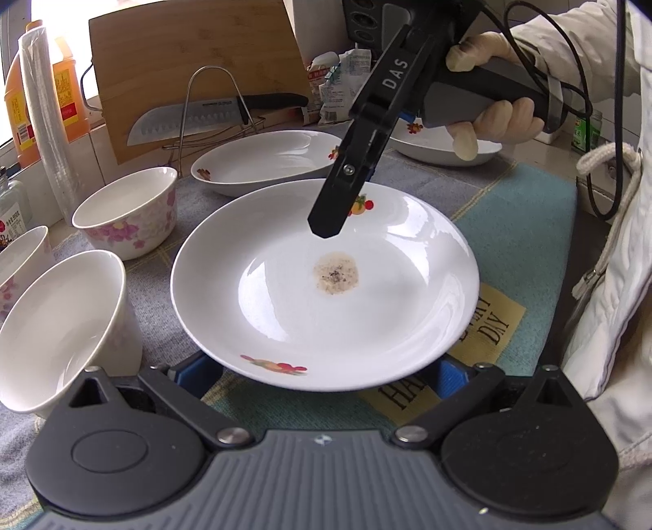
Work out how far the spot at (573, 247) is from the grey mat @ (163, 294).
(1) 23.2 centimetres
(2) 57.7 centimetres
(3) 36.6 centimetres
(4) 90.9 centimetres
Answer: 3
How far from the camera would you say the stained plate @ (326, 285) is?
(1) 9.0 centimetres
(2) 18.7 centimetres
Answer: 2
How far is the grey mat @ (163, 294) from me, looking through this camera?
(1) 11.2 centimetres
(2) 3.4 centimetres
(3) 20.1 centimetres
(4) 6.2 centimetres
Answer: 3
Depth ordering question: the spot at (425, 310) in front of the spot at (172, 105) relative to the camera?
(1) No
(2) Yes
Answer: 2
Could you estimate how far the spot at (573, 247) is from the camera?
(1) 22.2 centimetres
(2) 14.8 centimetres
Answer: 1
